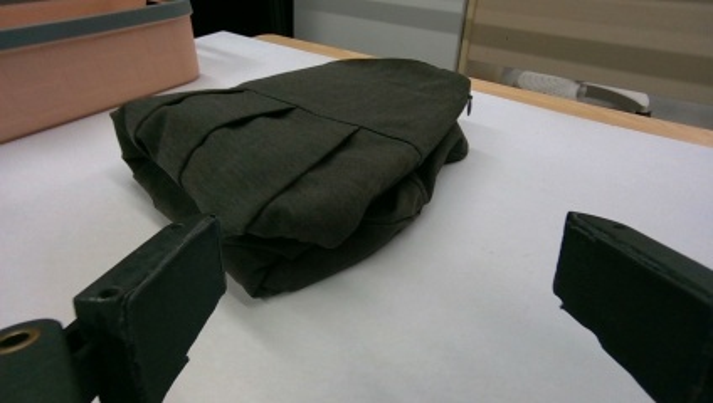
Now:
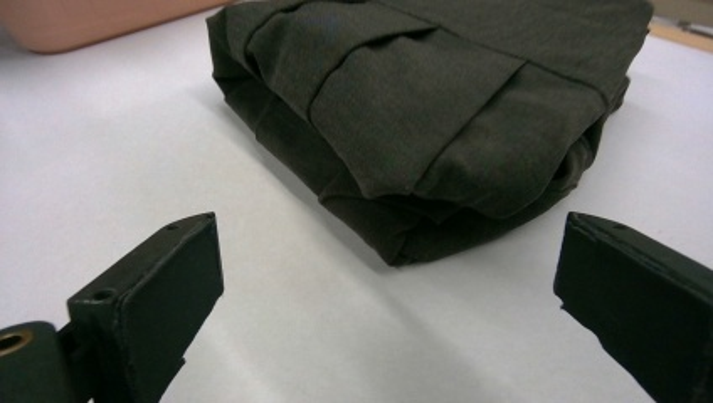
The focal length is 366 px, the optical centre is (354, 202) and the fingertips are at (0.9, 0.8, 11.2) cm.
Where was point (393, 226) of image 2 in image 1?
[252, 263]
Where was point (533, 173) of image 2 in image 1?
[347, 210]
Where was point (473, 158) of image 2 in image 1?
[297, 203]
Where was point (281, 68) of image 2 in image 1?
[162, 148]
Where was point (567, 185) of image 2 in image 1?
[398, 218]
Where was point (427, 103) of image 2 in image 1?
[265, 165]
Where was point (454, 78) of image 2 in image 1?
[295, 144]
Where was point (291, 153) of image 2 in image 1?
[179, 215]
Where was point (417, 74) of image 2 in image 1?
[263, 144]
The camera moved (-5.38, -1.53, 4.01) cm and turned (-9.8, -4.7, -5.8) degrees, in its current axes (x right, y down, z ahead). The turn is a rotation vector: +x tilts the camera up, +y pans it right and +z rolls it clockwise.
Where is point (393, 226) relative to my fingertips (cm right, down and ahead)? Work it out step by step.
In image 1: (252, 263)
Lens distortion: small
Without the rotation = (252, 263) rotated by (9.8, 4.7, 5.8) degrees = (282, 191)
Shift in x = 282 - 393 = -111 px
Pixels from centre = 282 - 354 = -72 px
Depth = (focal length · move right - pixels from centre · move ahead) / shift = (366 · (-5.38) - (-72) · 4.01) / (-111) = (-1969.08 - (-288.72)) / (-111) = -1680.36 / (-111) = 15.1 cm
Right of the camera = (x - centre x) · depth / focal length = (393 - 354) · 15.1 / 366 = 1.6 cm
Down from the camera = (y - centre y) · depth / focal length = (226 - 202) · 15.1 / 366 = 1.0 cm
From the fingertips = (right, down, depth) - fingertips = (1.6, 1.0, 15.1) - (0.9, 0.8, 11.2) = (0.7, 0.2, 3.9) cm
Would the fingertips close on that exact spot? no
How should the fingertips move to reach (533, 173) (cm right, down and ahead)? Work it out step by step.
In image 1: (347, 210)
Lens distortion: small
Without the rotation = (347, 210) rotated by (9.8, 4.7, 5.8) degrees = (380, 148)
Shift in x = 380 - 533 = -153 px
Pixels from centre = 380 - 354 = 26 px
Depth = (focal length · move right - pixels from centre · move ahead) / shift = (366 · (-5.38) - 26 · 4.01) / (-153) = (-1969.08 - 104.26) / (-153) = -2073.34 / (-153) = 13.6 cm
Right of the camera = (x - centre x) · depth / focal length = (533 - 354) · 13.6 / 366 = 6.7 cm
Down from the camera = (y - centre y) · depth / focal length = (173 - 202) · 13.6 / 366 = -1.1 cm
From the fingertips = (right, down, depth) - fingertips = (6.7, -1.1, 13.6) - (0.9, 0.8, 11.2) = (5.8, -1.9, 2.4) cm
Would the fingertips close on that exact spot? no
